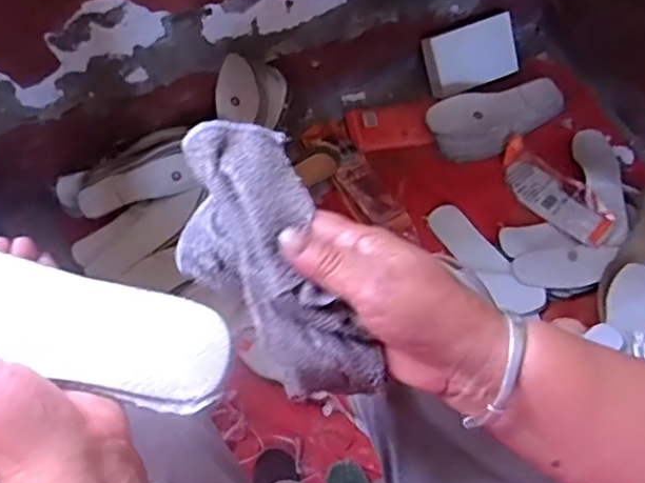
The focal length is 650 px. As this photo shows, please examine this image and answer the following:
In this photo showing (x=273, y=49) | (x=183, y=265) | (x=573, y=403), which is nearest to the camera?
(x=573, y=403)

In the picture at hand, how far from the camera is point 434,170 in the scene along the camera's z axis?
106.3 cm

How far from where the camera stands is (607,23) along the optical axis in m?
1.104

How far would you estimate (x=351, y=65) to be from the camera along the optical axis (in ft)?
3.674

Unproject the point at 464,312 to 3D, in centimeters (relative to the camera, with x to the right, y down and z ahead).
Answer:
(6.7, 3.4, 31.5)

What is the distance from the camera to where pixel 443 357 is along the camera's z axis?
0.319m

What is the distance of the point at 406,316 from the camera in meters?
0.311

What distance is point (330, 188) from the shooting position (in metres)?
1.049

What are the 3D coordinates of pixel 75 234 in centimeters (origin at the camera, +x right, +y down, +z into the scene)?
(-39.2, -1.1, 99.1)

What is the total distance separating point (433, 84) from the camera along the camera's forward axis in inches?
45.98

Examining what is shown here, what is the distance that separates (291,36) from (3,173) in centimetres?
47.5

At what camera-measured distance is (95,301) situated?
1.071 feet

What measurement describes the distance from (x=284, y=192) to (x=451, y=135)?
2.619 feet

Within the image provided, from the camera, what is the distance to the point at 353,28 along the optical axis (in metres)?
1.048

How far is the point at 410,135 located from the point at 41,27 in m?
0.602

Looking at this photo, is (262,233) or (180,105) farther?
(180,105)

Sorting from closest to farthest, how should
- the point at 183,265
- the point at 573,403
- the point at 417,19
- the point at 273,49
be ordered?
1. the point at 573,403
2. the point at 183,265
3. the point at 273,49
4. the point at 417,19

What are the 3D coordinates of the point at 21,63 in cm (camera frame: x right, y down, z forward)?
(-38.6, -22.7, 80.4)

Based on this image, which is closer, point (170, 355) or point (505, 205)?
point (170, 355)

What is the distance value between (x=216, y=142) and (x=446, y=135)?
2.621ft

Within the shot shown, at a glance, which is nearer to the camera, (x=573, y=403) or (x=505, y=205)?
(x=573, y=403)

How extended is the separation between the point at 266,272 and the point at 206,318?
0.044 metres

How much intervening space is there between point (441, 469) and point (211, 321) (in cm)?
22.9
